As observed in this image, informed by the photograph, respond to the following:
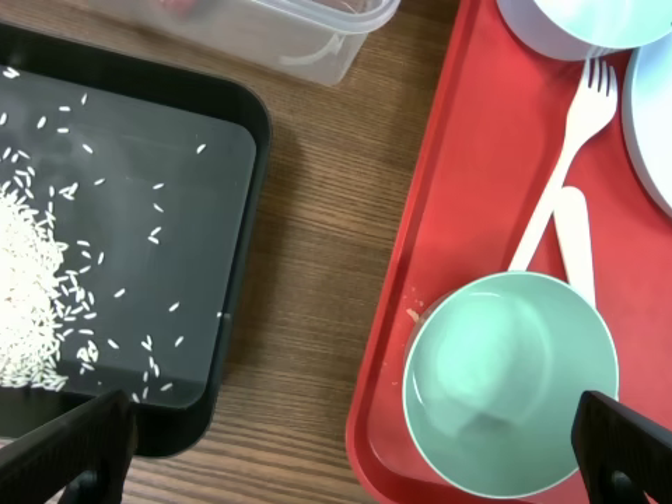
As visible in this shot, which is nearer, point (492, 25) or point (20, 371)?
point (20, 371)

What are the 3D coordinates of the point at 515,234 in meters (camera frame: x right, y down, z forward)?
(0.113, -0.011, 0.280)

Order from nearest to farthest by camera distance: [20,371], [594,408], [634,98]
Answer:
[594,408]
[20,371]
[634,98]

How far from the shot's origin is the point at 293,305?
269 millimetres

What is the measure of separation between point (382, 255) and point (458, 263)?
47mm

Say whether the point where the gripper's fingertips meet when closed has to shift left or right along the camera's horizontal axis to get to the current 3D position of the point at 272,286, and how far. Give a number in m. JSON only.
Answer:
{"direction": "left", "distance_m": 0.040}

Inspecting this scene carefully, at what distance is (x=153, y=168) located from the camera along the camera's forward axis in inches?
10.08

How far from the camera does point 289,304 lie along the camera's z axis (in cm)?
26.8

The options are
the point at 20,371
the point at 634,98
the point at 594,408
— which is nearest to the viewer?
the point at 594,408

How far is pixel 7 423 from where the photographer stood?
0.740 feet

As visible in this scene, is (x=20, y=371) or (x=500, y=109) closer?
(x=20, y=371)

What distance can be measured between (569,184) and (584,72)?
0.229 ft

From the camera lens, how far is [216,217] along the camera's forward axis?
0.260 m

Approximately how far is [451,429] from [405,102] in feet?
0.653

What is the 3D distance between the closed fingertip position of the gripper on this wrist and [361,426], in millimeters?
187

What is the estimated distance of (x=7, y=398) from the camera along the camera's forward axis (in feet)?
0.794

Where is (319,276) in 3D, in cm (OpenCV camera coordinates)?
(-0.9, 1.4, 27.0)

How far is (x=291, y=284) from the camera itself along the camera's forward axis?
0.268 meters

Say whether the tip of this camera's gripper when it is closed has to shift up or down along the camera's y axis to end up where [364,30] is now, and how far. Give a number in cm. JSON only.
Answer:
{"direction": "up", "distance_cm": 11.9}

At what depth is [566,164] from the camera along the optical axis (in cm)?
27.7

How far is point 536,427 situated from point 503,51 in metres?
0.234

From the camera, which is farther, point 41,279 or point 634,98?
point 634,98

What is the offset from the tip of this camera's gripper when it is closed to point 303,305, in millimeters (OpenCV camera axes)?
(-23, -2, 174)

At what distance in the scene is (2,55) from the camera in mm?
240

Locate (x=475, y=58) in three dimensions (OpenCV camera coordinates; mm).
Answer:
(86, -120, 277)

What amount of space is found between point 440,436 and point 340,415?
60 millimetres

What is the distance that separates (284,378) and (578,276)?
0.192 m
